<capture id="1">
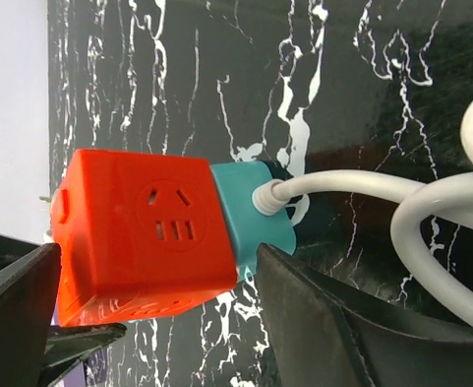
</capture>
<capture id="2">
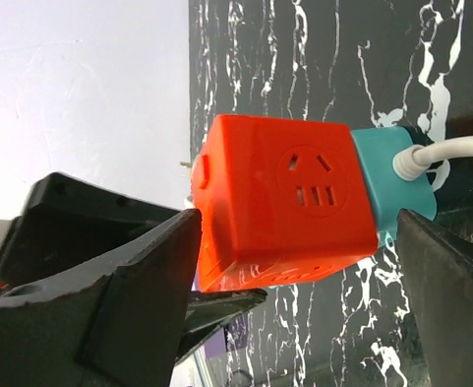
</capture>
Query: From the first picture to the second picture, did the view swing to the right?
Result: No
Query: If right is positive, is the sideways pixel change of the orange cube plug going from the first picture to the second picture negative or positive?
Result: Positive
